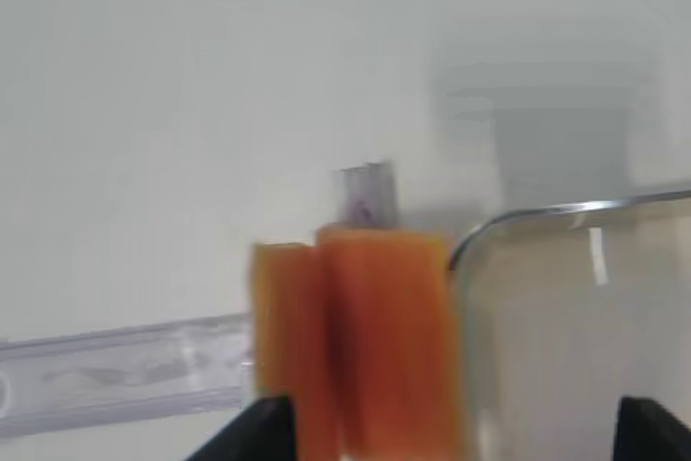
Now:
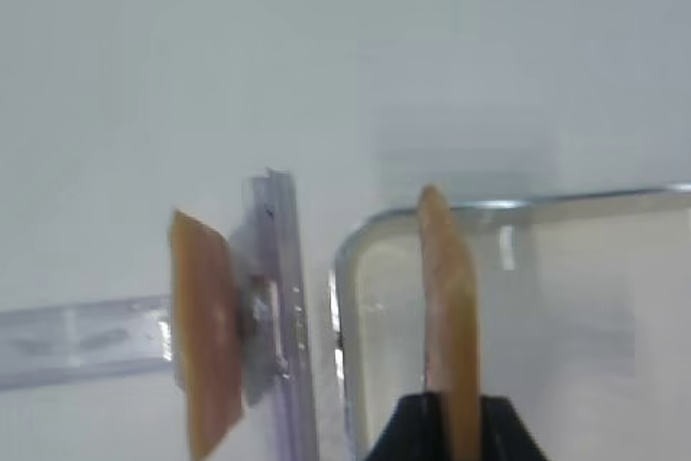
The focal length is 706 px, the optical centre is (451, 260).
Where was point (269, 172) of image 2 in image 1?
[365, 166]
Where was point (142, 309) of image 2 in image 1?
[221, 333]
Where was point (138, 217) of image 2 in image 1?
[214, 224]
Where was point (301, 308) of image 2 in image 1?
hidden
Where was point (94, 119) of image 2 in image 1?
[160, 107]
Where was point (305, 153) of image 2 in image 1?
[407, 141]
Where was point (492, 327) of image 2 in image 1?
[636, 349]
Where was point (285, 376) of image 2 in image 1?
hidden
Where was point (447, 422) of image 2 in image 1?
on the gripper
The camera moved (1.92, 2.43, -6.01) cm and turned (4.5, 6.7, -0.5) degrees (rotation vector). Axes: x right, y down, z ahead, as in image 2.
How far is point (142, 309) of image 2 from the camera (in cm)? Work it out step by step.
Same point in image 1: (221, 333)
Lens distortion: small
With the camera's turn undone = (221, 333) rotated by (-4.5, -6.7, 0.5) degrees = (121, 392)
Parallax in y = 392 - 309 = 83 px
Pixels from centre = 392 - 260 = 132 px
Depth = (focal length * move down - pixels from centre * move ahead) / parallax = (706 * 2.43 - 132 * (-6.01)) / 83 = (1715.58 - (-793.32)) / 83 = 2508.9 / 83 = 30.2 cm
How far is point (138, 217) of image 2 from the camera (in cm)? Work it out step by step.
Same point in image 1: (214, 224)
Lens distortion: small
With the camera's turn undone = (214, 224) rotated by (-4.5, -6.7, 0.5) degrees = (118, 277)
Parallax in y = 277 - 217 = 60 px
Pixels from centre = 277 - 260 = 17 px
Depth = (focal length * move down - pixels from centre * move ahead) / parallax = (706 * 2.43 - 17 * (-6.01)) / 60 = (1715.58 - (-102.17)) / 60 = 1817.75 / 60 = 30.3 cm
